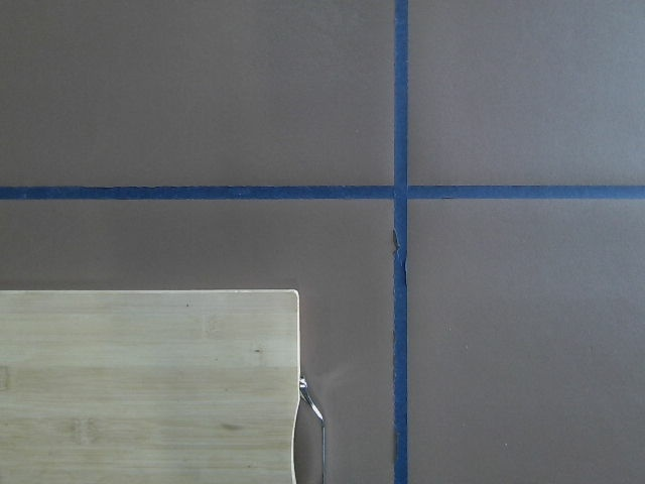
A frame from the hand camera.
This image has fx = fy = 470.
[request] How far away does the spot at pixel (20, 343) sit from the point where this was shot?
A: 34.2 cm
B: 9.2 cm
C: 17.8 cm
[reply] A
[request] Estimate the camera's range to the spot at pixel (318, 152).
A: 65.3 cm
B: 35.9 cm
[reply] B
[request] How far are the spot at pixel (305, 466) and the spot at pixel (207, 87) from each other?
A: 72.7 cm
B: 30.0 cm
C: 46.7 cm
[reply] B
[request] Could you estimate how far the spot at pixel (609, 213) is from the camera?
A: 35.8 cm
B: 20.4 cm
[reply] A
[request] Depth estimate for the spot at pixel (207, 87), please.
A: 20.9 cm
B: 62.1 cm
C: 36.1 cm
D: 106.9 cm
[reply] C
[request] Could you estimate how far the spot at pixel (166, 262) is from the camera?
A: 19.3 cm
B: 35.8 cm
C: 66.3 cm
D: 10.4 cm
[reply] B
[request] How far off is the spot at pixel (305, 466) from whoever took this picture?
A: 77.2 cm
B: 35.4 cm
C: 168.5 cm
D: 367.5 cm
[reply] B
